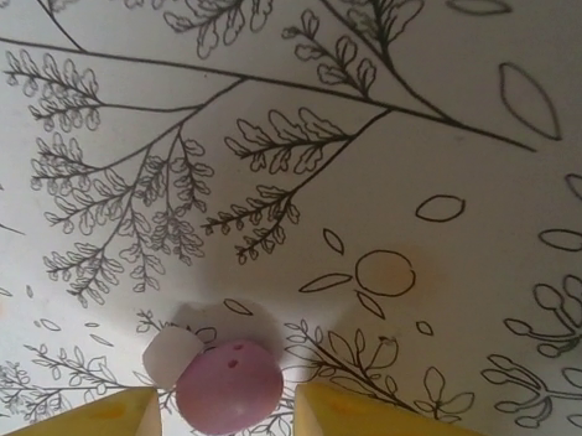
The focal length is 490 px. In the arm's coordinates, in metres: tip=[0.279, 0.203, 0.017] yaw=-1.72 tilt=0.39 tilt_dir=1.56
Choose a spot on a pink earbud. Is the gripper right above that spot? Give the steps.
Pink earbud: pixel (230, 387)
Where the gripper would land: (227, 406)
Error right in the picture ≈ 0.001 m
Error up in the picture ≈ 0.007 m
Picture right, in the arm's axes = (cos(yaw), sin(yaw)) = (cos(-1.72), sin(-1.72)) = (-0.149, -0.989)
Picture up, in the arm's axes = (-sin(yaw), cos(yaw)) = (0.989, -0.149)
Move = error right × picture right + error up × picture up = 0.001 × (-0.149, -0.989) + 0.007 × (0.989, -0.149) = (0.007, -0.002) m
New position = tip + move = (0.279, 0.203) + (0.007, -0.002) = (0.286, 0.201) m
Distance to move = √(0.007² + (-0.002)²) = 0.007 m
Lined up (within 0.02 m)? 0.007 < 0.02, so yes
